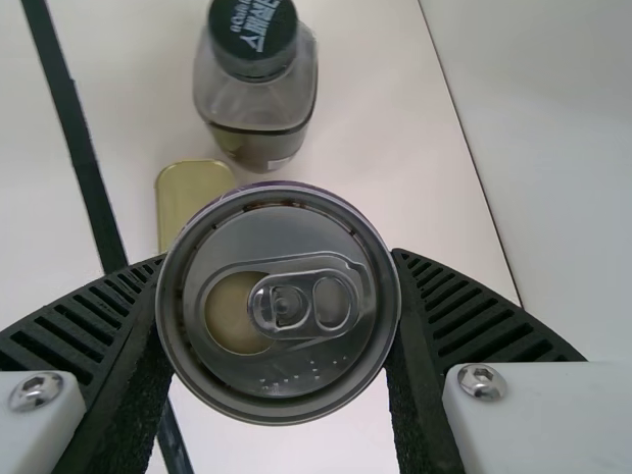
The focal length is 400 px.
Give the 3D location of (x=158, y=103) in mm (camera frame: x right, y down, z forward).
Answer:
(-128, -109, 324)

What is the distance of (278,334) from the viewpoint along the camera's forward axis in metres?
0.09

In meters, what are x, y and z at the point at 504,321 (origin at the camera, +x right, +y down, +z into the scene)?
(0.039, 0.018, 0.083)

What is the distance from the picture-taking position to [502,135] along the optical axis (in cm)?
31.2

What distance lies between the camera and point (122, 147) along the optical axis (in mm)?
318

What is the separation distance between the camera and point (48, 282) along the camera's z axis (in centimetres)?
30.4

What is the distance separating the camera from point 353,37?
1.140 feet

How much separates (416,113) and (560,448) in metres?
0.33

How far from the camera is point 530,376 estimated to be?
0.214 feet

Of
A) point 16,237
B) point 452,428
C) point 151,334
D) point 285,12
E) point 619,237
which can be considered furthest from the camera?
point 16,237

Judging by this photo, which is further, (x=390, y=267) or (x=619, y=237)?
(x=619, y=237)

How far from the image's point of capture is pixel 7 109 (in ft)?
1.02

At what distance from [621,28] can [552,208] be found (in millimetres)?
120

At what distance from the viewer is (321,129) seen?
33.8 cm

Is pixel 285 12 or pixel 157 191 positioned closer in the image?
pixel 285 12

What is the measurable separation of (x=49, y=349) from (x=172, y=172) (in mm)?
214

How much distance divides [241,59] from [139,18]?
222 millimetres

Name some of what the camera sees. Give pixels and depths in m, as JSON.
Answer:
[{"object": "can", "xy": [283, 241], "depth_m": 0.091}]
